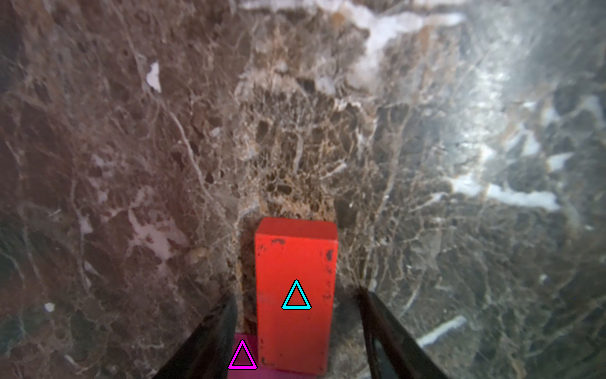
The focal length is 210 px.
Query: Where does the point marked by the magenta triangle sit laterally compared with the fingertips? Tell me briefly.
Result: 0.026 meters left.
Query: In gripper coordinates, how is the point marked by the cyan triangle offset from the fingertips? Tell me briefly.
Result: Should be 0.001 meters left, 0.018 meters up and 0.009 meters back.
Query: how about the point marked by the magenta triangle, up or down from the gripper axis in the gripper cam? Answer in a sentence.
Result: Move down in the image.
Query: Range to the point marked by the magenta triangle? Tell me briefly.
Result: Roughly 0.098 meters.
